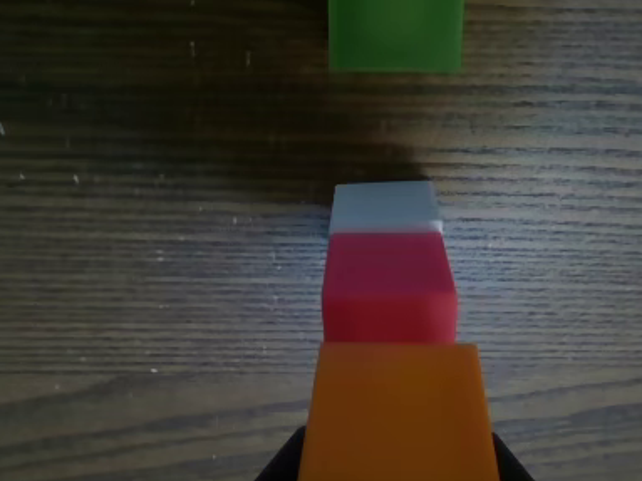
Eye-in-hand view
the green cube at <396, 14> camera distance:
10.2cm.
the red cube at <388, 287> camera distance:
10.2cm.
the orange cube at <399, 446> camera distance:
7.4cm.
